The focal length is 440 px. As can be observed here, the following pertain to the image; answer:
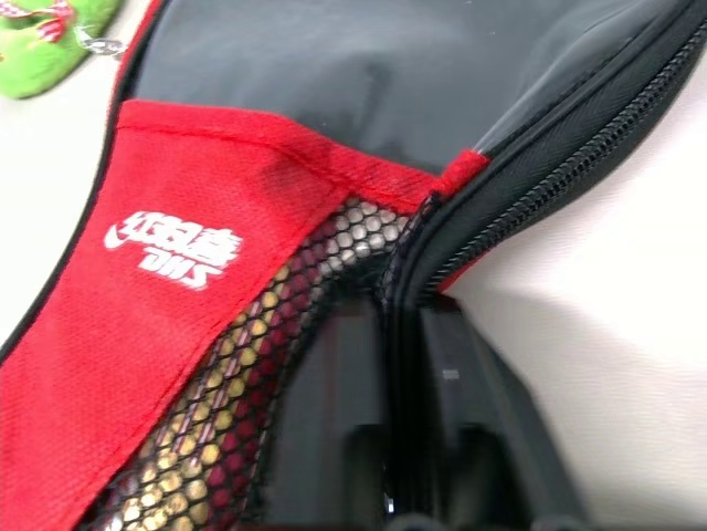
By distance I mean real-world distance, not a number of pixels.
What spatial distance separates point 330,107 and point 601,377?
0.089 meters

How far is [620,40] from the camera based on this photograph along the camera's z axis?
8.9 centimetres

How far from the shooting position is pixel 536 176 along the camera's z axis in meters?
0.085

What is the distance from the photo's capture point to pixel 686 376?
0.087 m

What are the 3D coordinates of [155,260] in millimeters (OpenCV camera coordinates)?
(-45, -1, 101)

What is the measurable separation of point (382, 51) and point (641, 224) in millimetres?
78

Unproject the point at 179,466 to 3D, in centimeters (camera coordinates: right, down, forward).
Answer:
(-3.1, 3.7, 7.9)

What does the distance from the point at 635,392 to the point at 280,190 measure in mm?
87

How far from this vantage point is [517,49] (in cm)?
10.7

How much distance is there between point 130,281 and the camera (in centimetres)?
10.0

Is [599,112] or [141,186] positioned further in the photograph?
[141,186]

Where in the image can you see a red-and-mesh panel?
(166,333)

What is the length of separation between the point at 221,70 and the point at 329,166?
0.055 metres

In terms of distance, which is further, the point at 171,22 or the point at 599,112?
the point at 171,22

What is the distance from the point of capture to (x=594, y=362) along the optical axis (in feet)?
0.299

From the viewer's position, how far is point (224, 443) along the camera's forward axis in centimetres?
8.0

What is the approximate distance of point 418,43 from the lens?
0.117 metres

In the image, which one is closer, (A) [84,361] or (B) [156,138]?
(A) [84,361]
